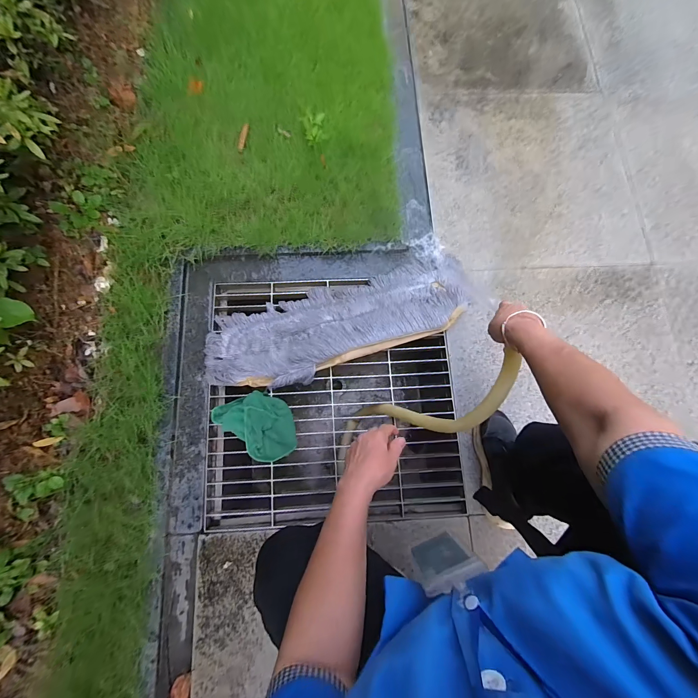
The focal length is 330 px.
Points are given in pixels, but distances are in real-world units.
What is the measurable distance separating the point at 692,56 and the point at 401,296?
124.6 cm

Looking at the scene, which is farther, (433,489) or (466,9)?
(466,9)

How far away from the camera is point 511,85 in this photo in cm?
98.1

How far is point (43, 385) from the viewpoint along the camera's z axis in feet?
2.39

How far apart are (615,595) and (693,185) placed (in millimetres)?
1220

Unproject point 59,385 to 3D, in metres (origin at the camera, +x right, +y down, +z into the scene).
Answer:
(-0.661, 0.083, 0.742)

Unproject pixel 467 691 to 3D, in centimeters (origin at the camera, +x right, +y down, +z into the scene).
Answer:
(7.9, 22.7, 21.5)

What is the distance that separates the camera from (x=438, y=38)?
1.02 metres

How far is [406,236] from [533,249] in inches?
13.13

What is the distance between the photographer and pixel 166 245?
816mm

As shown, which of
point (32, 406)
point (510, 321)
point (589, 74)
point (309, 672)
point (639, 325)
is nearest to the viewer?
point (309, 672)

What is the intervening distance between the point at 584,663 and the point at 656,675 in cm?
3.7

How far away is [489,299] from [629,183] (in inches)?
21.57

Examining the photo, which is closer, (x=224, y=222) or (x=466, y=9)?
(x=224, y=222)

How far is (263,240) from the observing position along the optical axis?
0.84 m

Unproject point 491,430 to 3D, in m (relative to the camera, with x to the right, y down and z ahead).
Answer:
(0.316, 0.181, 0.721)

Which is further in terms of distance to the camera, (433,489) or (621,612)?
(433,489)

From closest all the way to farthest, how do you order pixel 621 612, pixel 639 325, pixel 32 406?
pixel 621 612
pixel 32 406
pixel 639 325

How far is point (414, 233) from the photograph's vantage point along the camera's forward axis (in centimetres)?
88.2

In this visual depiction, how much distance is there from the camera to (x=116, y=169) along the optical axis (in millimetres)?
827

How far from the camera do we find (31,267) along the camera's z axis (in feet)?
2.38

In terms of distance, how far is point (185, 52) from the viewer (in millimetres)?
858

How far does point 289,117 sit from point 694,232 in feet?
3.67
